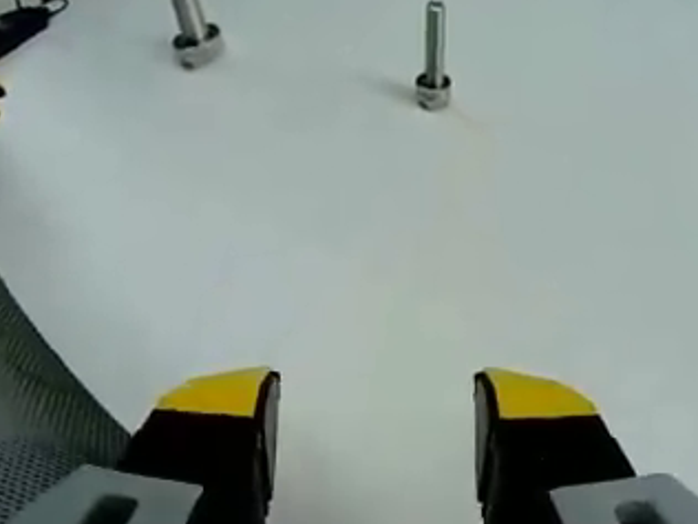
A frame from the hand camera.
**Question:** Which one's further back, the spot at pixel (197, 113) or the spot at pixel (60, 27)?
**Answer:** the spot at pixel (60, 27)

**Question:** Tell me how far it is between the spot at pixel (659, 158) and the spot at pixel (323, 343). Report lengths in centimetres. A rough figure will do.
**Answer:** around 20 cm

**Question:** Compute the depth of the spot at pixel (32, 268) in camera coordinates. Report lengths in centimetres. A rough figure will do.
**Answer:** around 21 cm

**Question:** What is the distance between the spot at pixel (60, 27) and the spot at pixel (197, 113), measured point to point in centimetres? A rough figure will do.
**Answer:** around 29 cm

